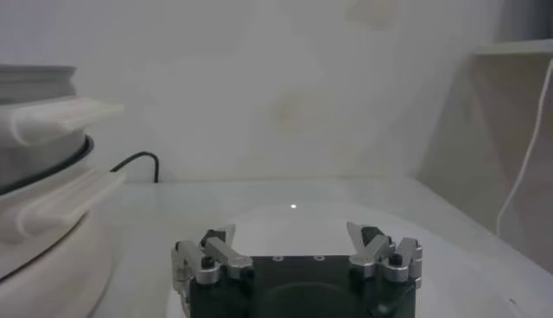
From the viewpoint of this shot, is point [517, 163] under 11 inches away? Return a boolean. false
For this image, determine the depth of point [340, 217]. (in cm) 40.5 centimeters
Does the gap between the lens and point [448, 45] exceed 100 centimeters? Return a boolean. false
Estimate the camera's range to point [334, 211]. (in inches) 16.2 inches
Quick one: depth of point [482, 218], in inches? 26.5 inches
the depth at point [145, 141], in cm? 53.5 centimeters
